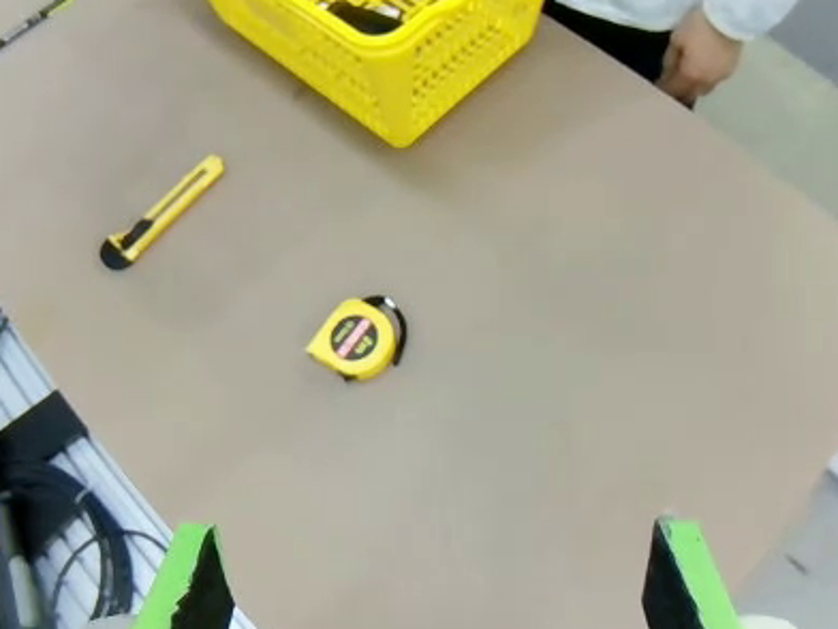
I'd like the distance from the camera to the tape measure at 360,339. (in cm) A rough figure will do. around 61 cm
Before the grasp: does the tape measure at 360,339 fit within a 20 cm grip aperture? (yes/no) yes
